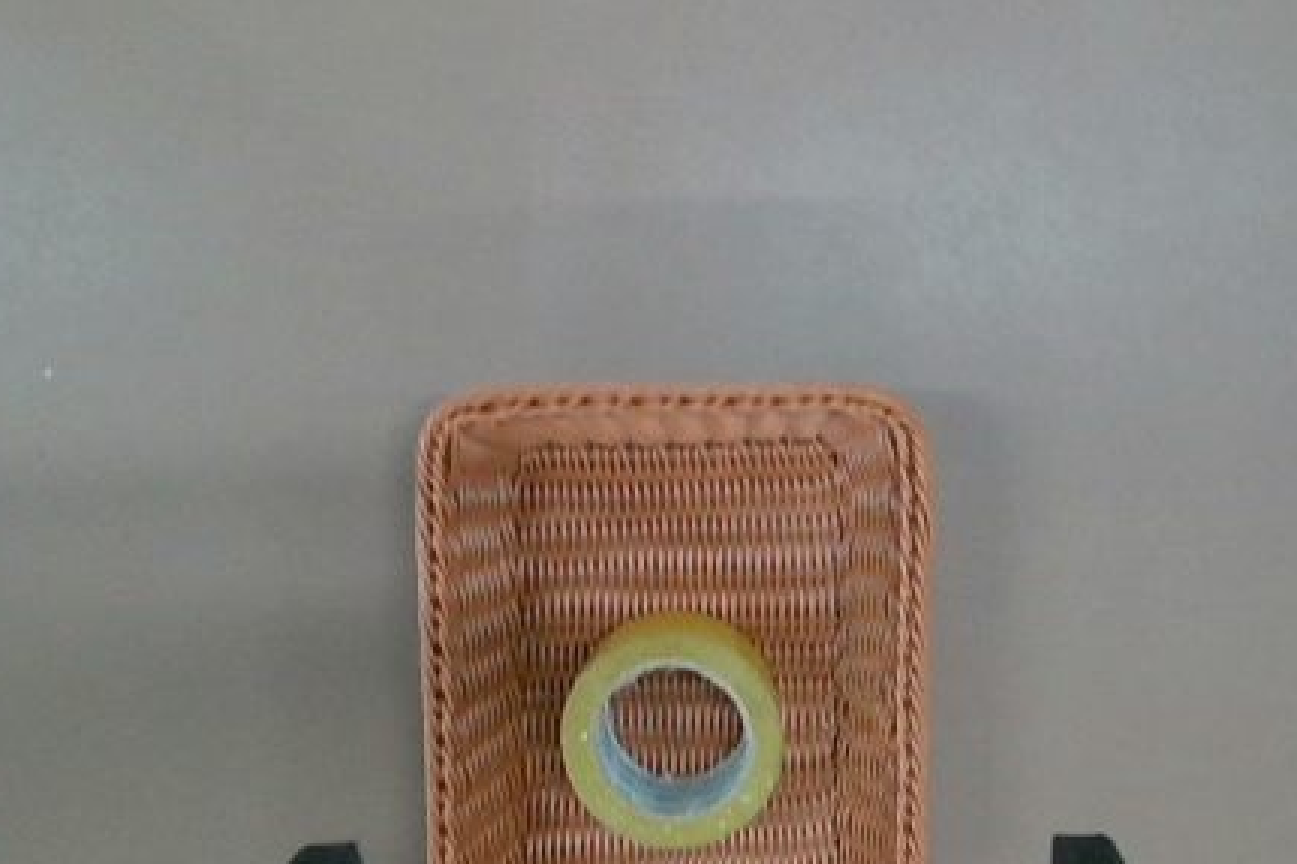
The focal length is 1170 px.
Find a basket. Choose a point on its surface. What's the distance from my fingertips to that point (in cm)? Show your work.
Where the fingertips would meet: pixel (710, 859), depth ≈ 16.4 cm
Basket: pixel (582, 507), depth ≈ 61.4 cm
Forward = object depth - fingertip depth = 61.4 - 16.4 = 45.0 cm
Right of the fingertips ≈ -9.7 cm
Down from the fingertips ≈ -2.2 cm
Distance = √(forward² + right² + down²) = √(45.0² + (-9.7)² + (-2.2)²) = 46.1 cm
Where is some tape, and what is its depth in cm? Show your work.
Location: (654, 808)
Opposite edges: (671, 612), (671, 847)
Span in pixels = 847 - 612 = 235 px
Physical span ≈ 11.8 cm
Depth = focal length · physical span / span in pixels = 1170 · 11.8 / 235 = 58.7 cm
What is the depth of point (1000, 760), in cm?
63.6
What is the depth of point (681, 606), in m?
0.622
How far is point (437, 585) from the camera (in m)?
0.561
